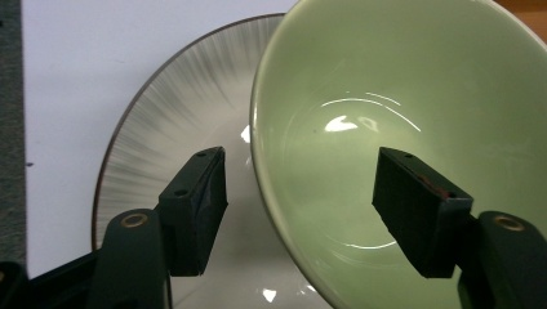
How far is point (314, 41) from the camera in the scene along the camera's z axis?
0.102m

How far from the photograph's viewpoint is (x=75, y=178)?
0.127 metres

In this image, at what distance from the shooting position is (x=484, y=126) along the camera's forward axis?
12.1 cm

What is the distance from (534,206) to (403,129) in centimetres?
6.0

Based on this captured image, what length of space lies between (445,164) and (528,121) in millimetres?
35

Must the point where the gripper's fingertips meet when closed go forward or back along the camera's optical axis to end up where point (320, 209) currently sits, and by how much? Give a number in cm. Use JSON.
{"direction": "forward", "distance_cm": 2.0}

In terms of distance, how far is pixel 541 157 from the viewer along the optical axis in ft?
0.346

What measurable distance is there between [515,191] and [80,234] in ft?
0.601

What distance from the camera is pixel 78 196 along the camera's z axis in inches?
4.95

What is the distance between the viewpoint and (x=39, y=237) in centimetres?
11.9

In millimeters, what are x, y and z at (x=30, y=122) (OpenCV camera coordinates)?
(-113, -15, 130)

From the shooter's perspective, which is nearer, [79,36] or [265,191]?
[265,191]

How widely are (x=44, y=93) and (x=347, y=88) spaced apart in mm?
147

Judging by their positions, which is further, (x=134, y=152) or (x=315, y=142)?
(x=315, y=142)

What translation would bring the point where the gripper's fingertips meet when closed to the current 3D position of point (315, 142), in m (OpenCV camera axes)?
(0.011, -0.013, 0.030)

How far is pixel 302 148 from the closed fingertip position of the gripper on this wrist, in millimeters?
29

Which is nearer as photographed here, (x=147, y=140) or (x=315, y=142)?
(x=147, y=140)

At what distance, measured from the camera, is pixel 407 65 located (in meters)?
0.125

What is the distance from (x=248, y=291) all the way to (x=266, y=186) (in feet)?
0.259

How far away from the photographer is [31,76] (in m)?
0.135

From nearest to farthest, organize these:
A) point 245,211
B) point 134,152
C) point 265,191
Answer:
point 265,191
point 134,152
point 245,211

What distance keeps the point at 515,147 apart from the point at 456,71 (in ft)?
0.128

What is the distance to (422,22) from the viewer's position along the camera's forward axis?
109 millimetres

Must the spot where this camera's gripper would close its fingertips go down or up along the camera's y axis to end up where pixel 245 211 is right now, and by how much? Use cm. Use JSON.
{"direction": "down", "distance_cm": 2.1}

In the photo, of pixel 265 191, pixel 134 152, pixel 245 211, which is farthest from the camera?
pixel 245 211

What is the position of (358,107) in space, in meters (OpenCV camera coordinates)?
(0.045, -0.024, 0.145)

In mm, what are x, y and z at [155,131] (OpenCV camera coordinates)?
(-49, -9, 117)
